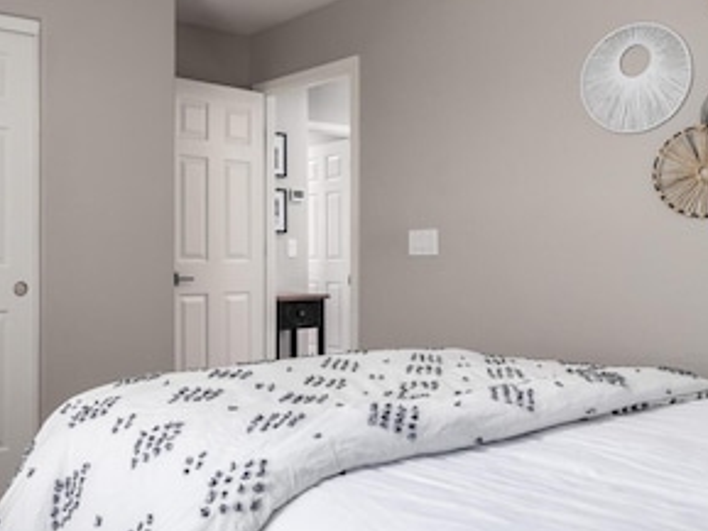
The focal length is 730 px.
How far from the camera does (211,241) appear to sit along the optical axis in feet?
13.7

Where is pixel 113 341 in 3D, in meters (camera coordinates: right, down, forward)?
(-1.14, 0.36, 3.33)

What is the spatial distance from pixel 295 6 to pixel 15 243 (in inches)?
81.7

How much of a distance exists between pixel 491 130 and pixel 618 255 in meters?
0.80

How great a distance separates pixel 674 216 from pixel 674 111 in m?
0.39

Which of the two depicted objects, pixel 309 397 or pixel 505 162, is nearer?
pixel 309 397

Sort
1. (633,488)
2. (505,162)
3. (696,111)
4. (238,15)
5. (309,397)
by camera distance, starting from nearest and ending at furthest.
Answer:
(633,488) → (309,397) → (696,111) → (505,162) → (238,15)

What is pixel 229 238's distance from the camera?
426cm

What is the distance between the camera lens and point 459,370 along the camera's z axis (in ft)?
6.17

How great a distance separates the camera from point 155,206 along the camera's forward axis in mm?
3459

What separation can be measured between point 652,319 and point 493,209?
81 centimetres

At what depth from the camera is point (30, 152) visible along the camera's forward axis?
3.06 meters

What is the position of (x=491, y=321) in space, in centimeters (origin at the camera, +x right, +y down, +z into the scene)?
(59, 25, 339)

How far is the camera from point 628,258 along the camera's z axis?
118 inches

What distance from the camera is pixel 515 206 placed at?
131 inches

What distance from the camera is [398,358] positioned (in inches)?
82.4

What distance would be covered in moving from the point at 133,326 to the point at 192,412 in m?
2.13

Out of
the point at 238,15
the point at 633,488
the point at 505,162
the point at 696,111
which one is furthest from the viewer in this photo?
the point at 238,15

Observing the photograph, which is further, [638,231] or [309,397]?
[638,231]

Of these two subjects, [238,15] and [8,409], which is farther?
[238,15]

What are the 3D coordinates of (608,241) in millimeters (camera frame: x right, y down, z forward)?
(970, -99, 3042)

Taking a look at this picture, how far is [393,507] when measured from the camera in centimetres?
107

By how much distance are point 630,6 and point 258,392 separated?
7.44 ft
